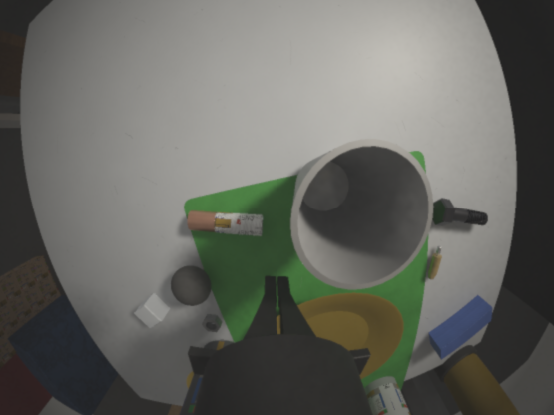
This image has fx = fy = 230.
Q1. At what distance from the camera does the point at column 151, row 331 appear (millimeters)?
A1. approximately 245 millimeters

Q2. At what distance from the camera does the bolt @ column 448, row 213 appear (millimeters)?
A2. approximately 179 millimeters

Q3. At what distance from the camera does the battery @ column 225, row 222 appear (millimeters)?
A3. approximately 187 millimeters

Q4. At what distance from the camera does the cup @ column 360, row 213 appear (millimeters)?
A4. approximately 162 millimeters

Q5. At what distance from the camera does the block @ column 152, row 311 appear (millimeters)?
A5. approximately 205 millimeters

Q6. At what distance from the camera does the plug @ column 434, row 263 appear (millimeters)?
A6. approximately 208 millimeters

